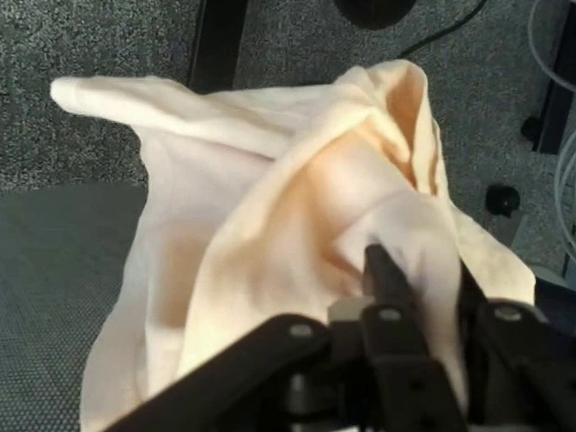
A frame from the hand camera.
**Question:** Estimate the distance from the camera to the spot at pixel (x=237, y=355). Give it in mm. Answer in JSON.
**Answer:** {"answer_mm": 113}

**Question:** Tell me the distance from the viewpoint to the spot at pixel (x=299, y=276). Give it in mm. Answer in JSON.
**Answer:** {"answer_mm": 165}

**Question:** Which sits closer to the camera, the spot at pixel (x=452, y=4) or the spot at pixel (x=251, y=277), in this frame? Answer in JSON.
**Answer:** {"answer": "spot at pixel (x=251, y=277)"}

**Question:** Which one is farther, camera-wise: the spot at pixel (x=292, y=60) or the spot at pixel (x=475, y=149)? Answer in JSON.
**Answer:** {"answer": "spot at pixel (x=475, y=149)"}

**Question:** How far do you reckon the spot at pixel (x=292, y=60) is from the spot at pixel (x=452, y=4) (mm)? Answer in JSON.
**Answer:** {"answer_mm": 363}

